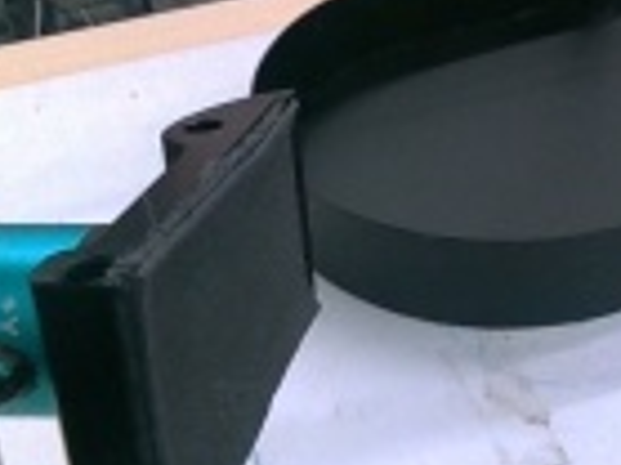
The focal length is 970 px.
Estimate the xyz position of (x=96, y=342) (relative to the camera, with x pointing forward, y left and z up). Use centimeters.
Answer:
(7.6, 1.5, -0.8)

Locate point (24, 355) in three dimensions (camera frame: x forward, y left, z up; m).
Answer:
(0.085, 0.021, -0.009)

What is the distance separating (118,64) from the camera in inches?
15.27

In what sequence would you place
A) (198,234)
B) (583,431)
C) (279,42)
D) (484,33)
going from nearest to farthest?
1. (198,234)
2. (583,431)
3. (279,42)
4. (484,33)

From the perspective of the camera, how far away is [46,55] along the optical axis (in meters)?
0.41

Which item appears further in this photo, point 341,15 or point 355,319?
point 341,15

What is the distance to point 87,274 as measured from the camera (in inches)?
3.04

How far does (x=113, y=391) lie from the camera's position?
7.7 cm

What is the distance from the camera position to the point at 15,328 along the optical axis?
85 millimetres

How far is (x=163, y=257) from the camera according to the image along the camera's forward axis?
0.259 feet

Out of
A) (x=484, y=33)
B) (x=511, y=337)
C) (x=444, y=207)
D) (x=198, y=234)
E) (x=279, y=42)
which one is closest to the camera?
(x=198, y=234)

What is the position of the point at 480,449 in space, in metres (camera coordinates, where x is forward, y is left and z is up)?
(0.224, -0.039, -0.050)

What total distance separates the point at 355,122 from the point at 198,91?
63 millimetres

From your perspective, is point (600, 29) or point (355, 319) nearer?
point (355, 319)

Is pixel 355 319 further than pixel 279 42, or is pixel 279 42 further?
pixel 279 42

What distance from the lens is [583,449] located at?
218 mm

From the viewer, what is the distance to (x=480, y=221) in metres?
0.28

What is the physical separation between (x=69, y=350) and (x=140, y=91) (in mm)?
295

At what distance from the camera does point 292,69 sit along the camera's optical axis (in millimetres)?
323

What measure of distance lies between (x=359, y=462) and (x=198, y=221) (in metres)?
0.15

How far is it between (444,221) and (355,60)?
8.3 centimetres

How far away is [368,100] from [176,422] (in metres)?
0.26

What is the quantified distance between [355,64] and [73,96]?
0.327 ft
